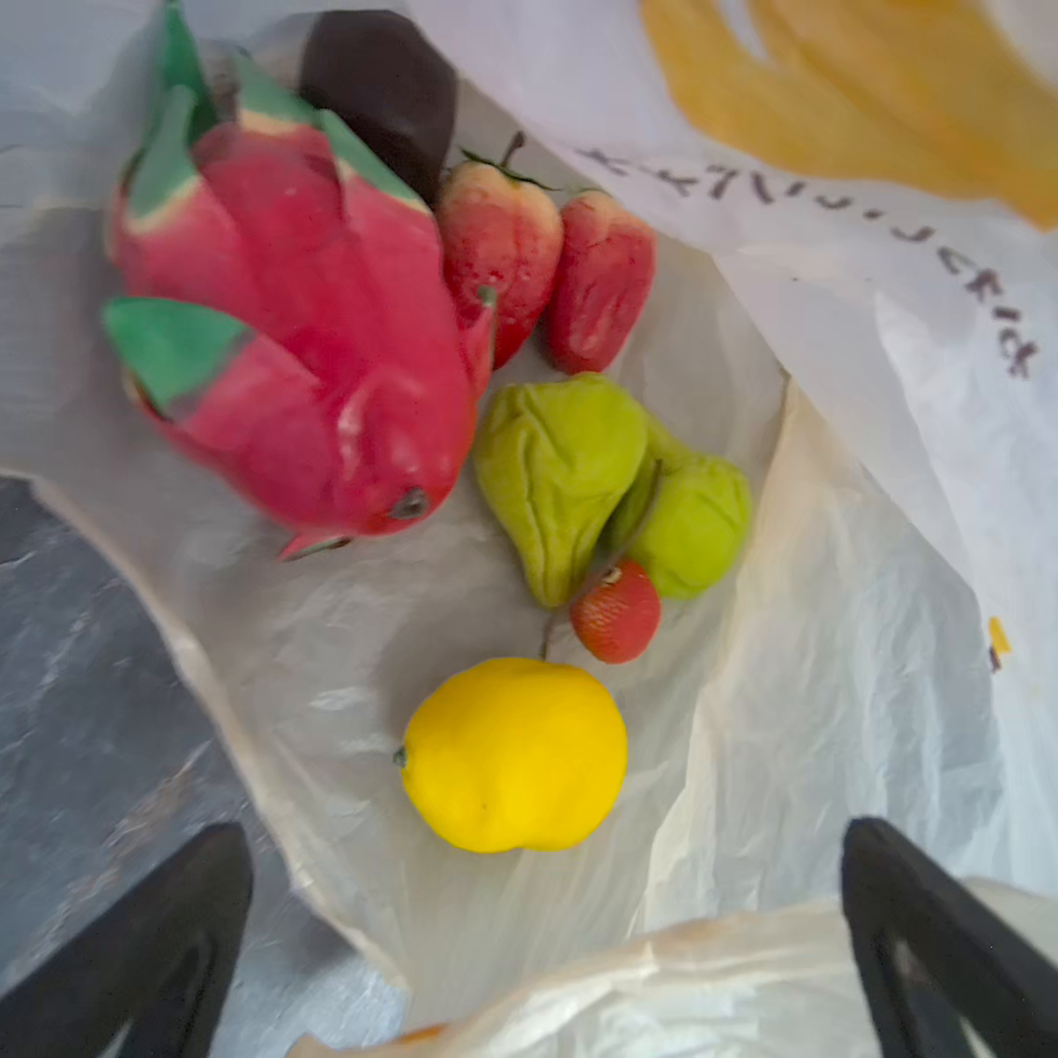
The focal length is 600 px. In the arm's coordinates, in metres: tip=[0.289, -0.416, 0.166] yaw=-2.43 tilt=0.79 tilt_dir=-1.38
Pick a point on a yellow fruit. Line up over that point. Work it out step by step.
Yellow fruit: at (515, 756)
Spot straight below the gripper: (348, 745)
Gap right in the image ≈ 0.045 m
Gap up in the image ≈ -0.001 m
Image right, in the arm's axes = (cos(yaw), sin(yaw)) = (cos(-2.43), sin(-2.43)) = (-0.757, -0.653)
Image up, in the arm's axes = (-sin(yaw), cos(yaw)) = (0.653, -0.757)
Move = gap right × image right + gap up × image up = 0.045 × (-0.757, -0.653) + (-0.001) × (0.653, -0.757) = (-0.035, -0.029) m
Target = tip + move = (0.289, -0.416) + (-0.035, -0.029) = (0.254, -0.445) m
Distance to move = √((-0.035)² + (-0.029)²) = 0.045 m
Lined up before the move (within 0.02 m)? 0.045 ≥ 0.02, so no
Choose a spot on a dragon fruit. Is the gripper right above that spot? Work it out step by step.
Dragon fruit: at (308, 349)
Spot straight below the gripper: (348, 745)
Gap right in the image ≈ -0.034 m
Gap up in the image ≈ 0.095 m
Image right, in the arm's axes = (cos(yaw), sin(yaw)) = (cos(-2.43), sin(-2.43)) = (-0.757, -0.653)
Image up, in the arm's axes = (-sin(yaw), cos(yaw)) = (0.653, -0.757)
Move = gap right × image right + gap up × image up = -0.034 × (-0.757, -0.653) + 0.095 × (0.653, -0.757) = (0.088, -0.050) m
Target = tip + move = (0.289, -0.416) + (0.088, -0.050) = (0.377, -0.466) m
Distance to move = √(0.088² + (-0.050)²) = 0.101 m
Lined up (within 0.02 m)? 0.101 ≥ 0.02, so no
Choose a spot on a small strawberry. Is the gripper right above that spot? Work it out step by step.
Small strawberry: at (616, 611)
Spot straight below the gripper: (348, 745)
Gap right in the image ≈ 0.101 m
Gap up in the image ≈ 0.046 m
Image right, in the arm's axes = (cos(yaw), sin(yaw)) = (cos(-2.43), sin(-2.43)) = (-0.757, -0.653)
Image up, in the arm's axes = (-sin(yaw), cos(yaw)) = (0.653, -0.757)
Move = gap right × image right + gap up × image up = 0.101 × (-0.757, -0.653) + 0.046 × (0.653, -0.757) = (-0.046, -0.101) m
Target = tip + move = (0.289, -0.416) + (-0.046, -0.101) = (0.243, -0.517) m
Distance to move = √((-0.046)² + (-0.101)²) = 0.111 m
Lined up (within 0.02 m)? 0.111 ≥ 0.02, so no
